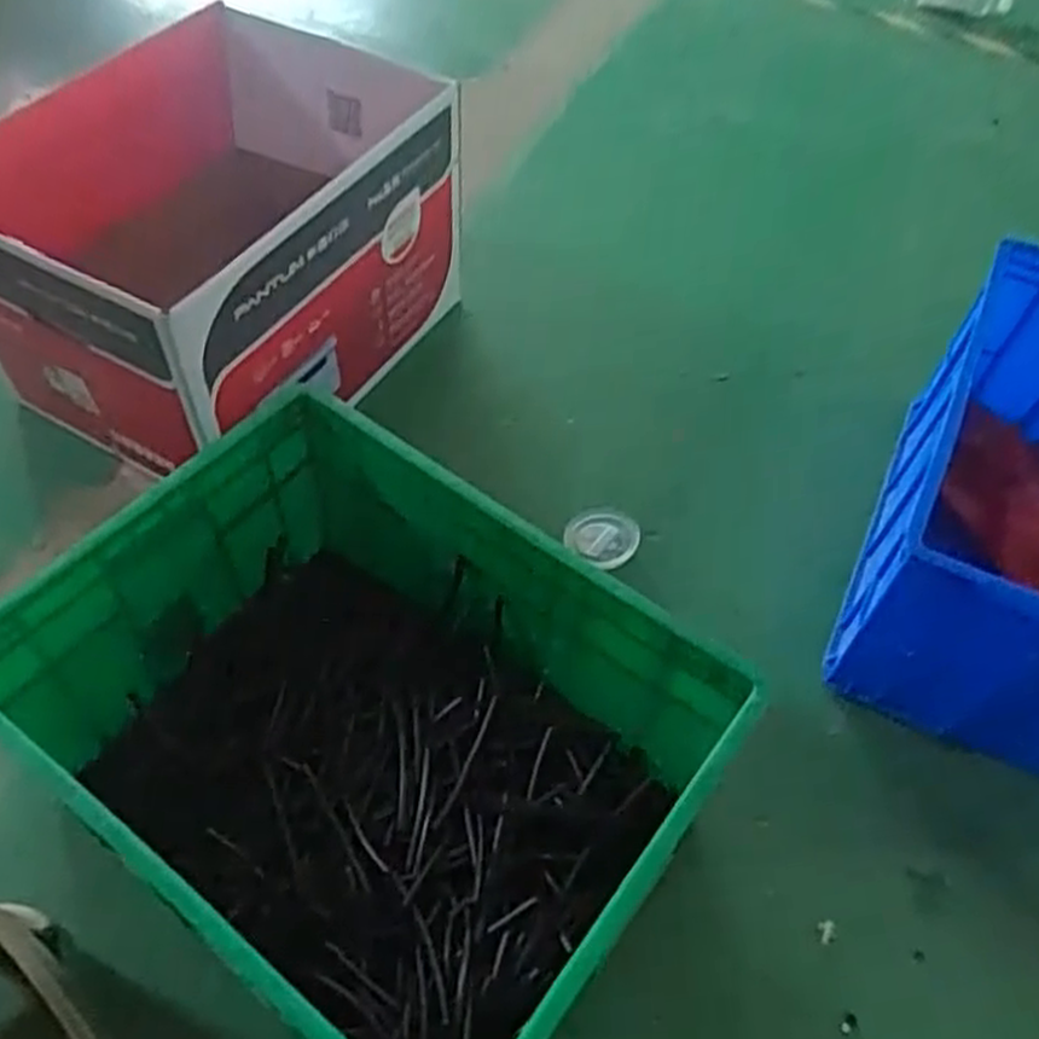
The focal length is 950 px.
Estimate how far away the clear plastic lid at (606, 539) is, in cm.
115.2
